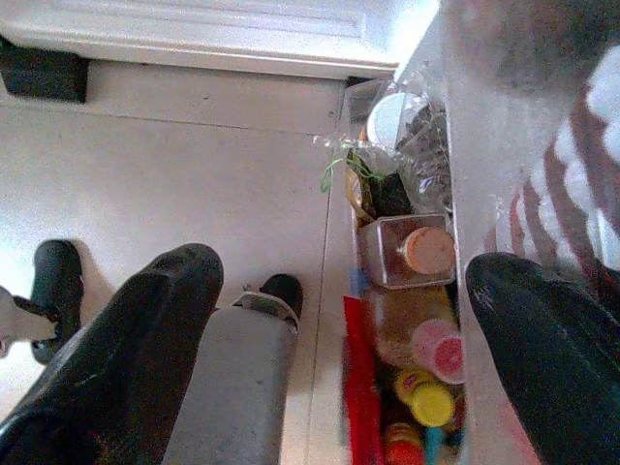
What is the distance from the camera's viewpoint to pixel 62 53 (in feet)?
1.952

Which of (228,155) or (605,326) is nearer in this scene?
(605,326)

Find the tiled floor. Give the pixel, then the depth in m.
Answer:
[195,174], 0.638 m

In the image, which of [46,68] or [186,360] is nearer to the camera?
[186,360]

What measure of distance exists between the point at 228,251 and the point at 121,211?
0.184m

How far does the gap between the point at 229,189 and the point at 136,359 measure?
595 mm

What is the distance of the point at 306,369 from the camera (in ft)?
2.091

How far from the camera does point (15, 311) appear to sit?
1.701ft

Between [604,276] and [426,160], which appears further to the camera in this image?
[426,160]

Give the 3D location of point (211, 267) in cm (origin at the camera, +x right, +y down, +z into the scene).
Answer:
(-2.5, 1.0, 10.0)

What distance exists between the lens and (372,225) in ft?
1.228

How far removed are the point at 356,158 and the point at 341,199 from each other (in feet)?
0.738

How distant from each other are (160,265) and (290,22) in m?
0.569

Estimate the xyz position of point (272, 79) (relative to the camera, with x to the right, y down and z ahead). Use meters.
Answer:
(-0.065, -0.246, 0.645)

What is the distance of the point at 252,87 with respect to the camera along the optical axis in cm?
64.4

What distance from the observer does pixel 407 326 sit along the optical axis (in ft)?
1.178

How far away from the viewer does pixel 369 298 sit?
0.390 metres

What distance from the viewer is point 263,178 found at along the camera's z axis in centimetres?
64.2
